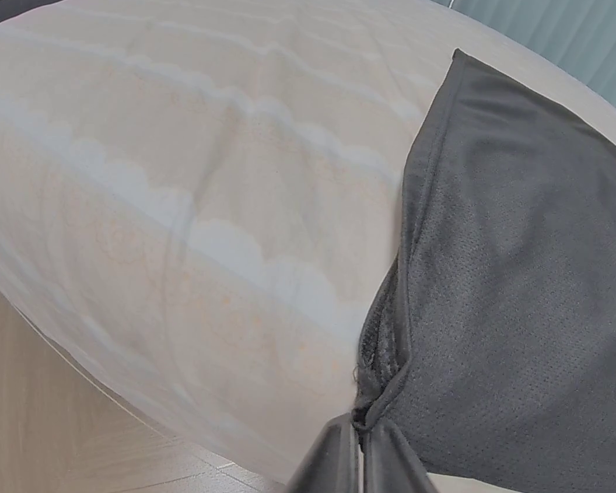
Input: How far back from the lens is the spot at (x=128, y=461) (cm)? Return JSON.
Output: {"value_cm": 37}
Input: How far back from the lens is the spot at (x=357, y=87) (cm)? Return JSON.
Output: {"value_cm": 19}
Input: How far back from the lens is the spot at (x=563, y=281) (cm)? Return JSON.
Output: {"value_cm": 11}
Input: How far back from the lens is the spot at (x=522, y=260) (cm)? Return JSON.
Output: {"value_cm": 11}
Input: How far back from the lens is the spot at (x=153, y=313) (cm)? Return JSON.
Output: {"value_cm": 10}
